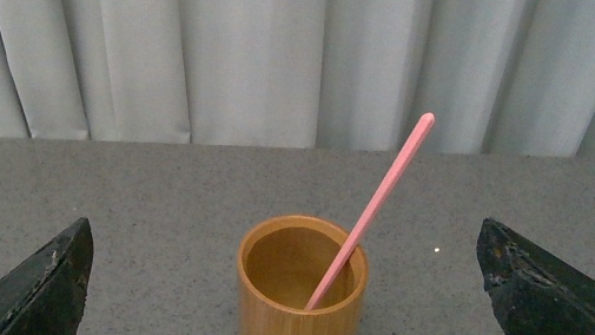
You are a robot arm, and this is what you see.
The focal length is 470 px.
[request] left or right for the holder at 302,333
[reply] Should be right.
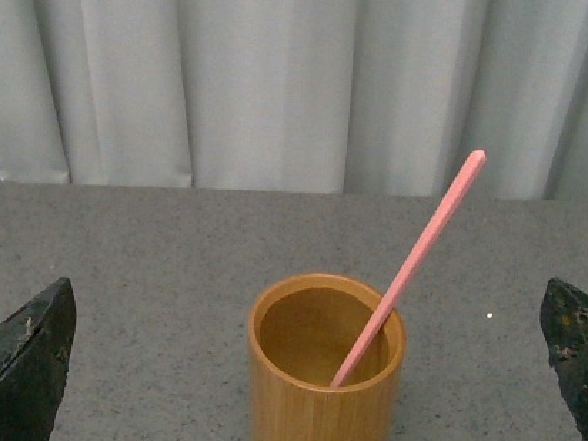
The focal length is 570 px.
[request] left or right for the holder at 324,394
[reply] Should be right.
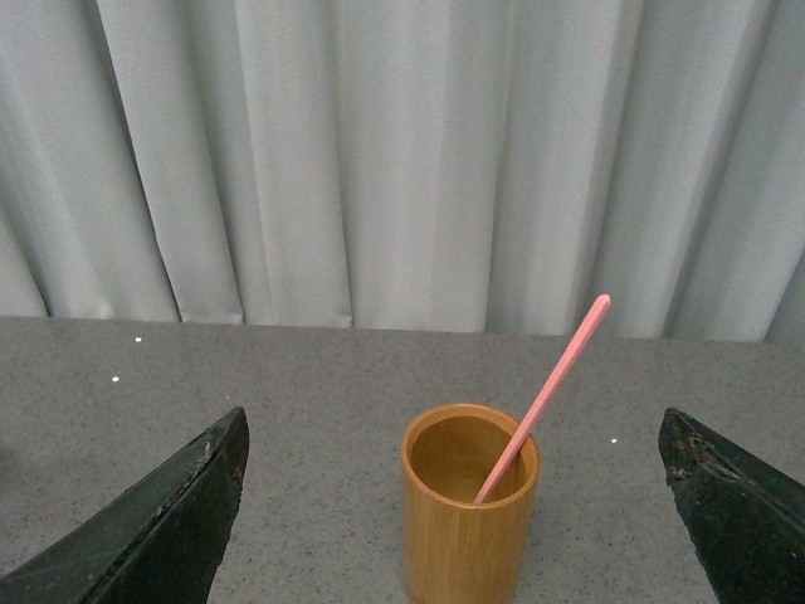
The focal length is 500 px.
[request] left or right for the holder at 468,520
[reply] Should be right.
